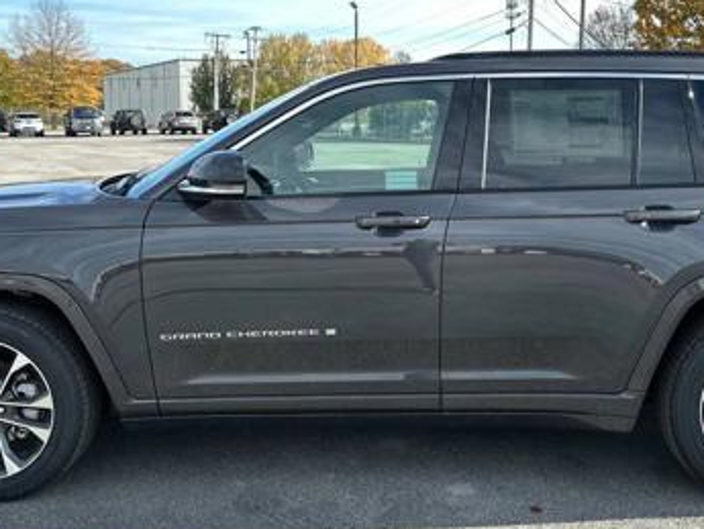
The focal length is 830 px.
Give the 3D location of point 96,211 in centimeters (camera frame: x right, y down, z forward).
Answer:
(-104, -22, 346)

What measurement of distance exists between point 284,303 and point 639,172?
60.9 inches

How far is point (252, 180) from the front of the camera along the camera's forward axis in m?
3.46

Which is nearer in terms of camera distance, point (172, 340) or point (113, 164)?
point (172, 340)

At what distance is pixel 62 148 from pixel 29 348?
36.0m

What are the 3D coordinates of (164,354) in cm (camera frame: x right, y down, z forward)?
(-76, 36, 346)

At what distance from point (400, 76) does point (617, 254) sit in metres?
1.17

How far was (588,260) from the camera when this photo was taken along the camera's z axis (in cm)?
327

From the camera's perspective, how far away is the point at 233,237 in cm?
336

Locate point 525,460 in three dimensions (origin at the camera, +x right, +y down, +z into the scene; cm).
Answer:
(81, 91, 386)

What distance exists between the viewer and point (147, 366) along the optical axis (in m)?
3.47

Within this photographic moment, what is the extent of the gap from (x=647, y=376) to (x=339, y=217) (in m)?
1.42

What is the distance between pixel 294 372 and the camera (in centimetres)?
344

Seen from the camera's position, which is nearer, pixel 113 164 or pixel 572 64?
pixel 572 64

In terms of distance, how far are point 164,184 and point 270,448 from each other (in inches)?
54.8

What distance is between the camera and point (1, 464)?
3589 mm

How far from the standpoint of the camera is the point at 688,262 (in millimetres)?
3251

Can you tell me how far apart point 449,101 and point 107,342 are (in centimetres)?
172

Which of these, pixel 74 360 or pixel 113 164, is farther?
pixel 113 164

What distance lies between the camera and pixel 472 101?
343 centimetres

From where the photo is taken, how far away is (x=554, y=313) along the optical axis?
332 cm
